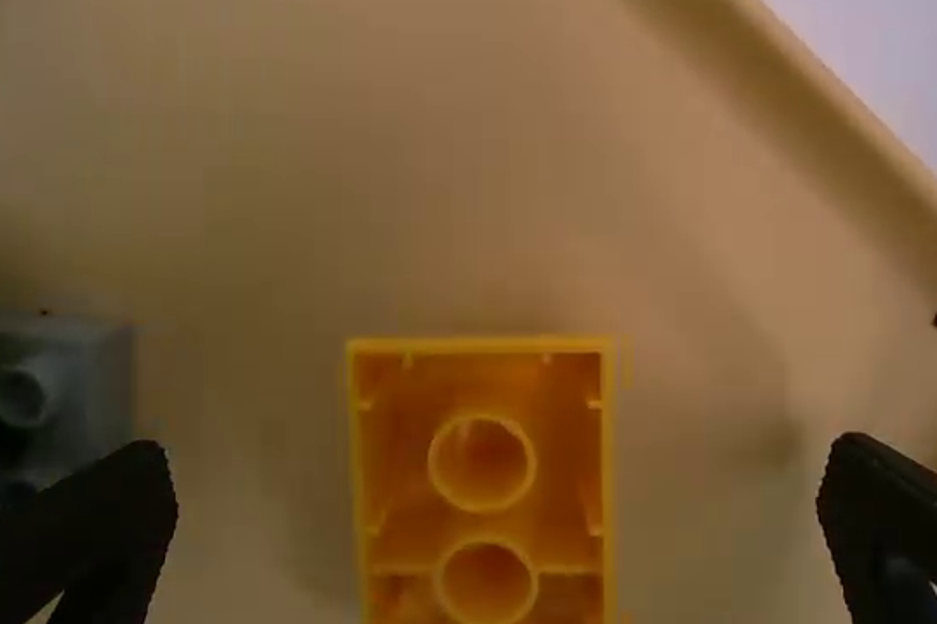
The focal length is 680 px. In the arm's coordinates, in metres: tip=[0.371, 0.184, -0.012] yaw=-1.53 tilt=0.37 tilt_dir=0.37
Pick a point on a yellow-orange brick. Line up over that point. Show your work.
Yellow-orange brick: pixel (482, 485)
Spot straight below the gripper: (499, 475)
Offset right in the picture ≈ -0.002 m
Offset up in the picture ≈ 0.001 m
Picture right, in the arm's axes = (cos(yaw), sin(yaw)) = (cos(-1.53), sin(-1.53)) = (0.041, -0.999)
Picture up, in the arm's axes = (-sin(yaw), cos(yaw)) = (0.999, 0.041)
Move = offset right · picture right + offset up · picture up = -0.002 · (0.041, -0.999) + 0.001 · (0.999, 0.041) = (0.001, 0.002) m
Target = tip + move = (0.371, 0.184) + (0.001, 0.002) = (0.372, 0.186) m
Distance to move = √(0.001² + 0.002²) = 0.002 m
Lined up before moving (within 0.02 m)? 0.002 < 0.02, so yes
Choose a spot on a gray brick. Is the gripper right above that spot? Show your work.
Gray brick: pixel (63, 405)
Spot straight below the gripper: (499, 475)
Offset right in the picture ≈ -0.067 m
Offset up in the picture ≈ 0.008 m
Picture right, in the arm's axes = (cos(yaw), sin(yaw)) = (cos(-1.53), sin(-1.53)) = (0.041, -0.999)
Picture up, in the arm's axes = (-sin(yaw), cos(yaw)) = (0.999, 0.041)
Move = offset right · picture right + offset up · picture up = -0.067 · (0.041, -0.999) + 0.008 · (0.999, 0.041) = (0.005, 0.067) m
Target = tip + move = (0.371, 0.184) + (0.005, 0.067) = (0.376, 0.251) m
Distance to move = √(0.005² + 0.067²) = 0.067 m
Lined up (within 0.02 m)? 0.067 ≥ 0.02, so no
